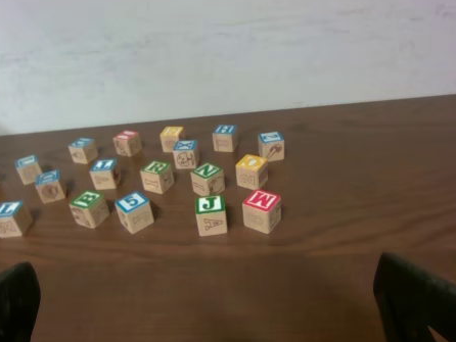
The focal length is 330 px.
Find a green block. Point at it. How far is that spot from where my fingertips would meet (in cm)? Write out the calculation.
Where the fingertips would meet: pixel (198, 289), depth ~ 9.5 cm
Green block: pixel (210, 204), depth ~ 34.0 cm
Ahead = object depth - fingertip depth = 34.0 - 9.5 = 24.5 cm
Right of the fingertips ~ 1.1 cm
Down from the fingertips ~ 0.3 cm
Straight-line distance = sqrt(ahead**2 + right**2 + down**2) = sqrt(24.5**2 + 1.1**2 + 0.3**2) = 24.5 cm
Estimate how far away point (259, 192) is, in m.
0.350
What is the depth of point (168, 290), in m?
0.295
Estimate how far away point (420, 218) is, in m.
0.326
